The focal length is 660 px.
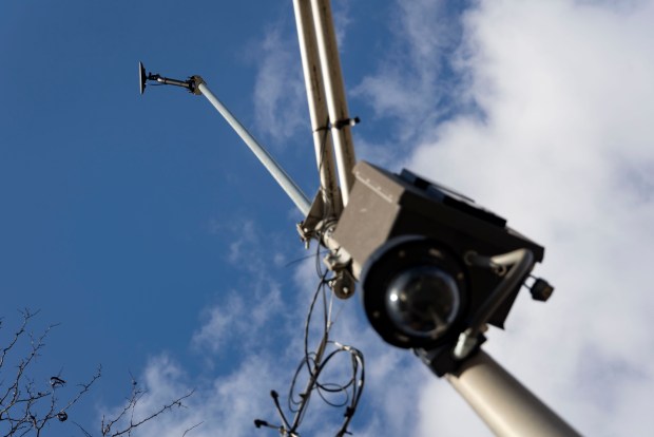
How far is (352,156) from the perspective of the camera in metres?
4.05

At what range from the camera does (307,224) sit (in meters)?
4.43

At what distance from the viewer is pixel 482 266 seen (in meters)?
2.47

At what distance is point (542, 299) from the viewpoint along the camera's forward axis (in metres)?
2.76

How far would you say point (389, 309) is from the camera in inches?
86.4

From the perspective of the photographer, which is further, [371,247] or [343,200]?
[343,200]

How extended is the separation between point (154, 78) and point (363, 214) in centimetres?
842

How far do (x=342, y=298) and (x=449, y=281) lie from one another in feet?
5.07

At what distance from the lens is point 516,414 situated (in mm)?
2158

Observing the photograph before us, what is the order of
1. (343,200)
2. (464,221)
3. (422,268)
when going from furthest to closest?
(343,200), (464,221), (422,268)

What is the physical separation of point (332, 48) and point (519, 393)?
2808 millimetres

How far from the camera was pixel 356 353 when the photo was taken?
3.60 m

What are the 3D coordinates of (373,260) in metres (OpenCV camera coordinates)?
(0.16, 0.14, 2.21)

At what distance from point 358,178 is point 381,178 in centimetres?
29

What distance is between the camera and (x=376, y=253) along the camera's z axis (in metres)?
2.22

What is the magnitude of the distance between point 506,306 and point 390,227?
717mm

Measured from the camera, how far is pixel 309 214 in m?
4.39

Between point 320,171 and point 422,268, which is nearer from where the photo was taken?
point 422,268

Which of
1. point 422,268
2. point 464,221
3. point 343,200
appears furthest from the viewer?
point 343,200

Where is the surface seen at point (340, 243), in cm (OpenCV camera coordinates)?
(6, 12, 325)

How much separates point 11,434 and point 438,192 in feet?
22.5

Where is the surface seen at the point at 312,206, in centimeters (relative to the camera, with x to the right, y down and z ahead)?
(-9, -8, 437)
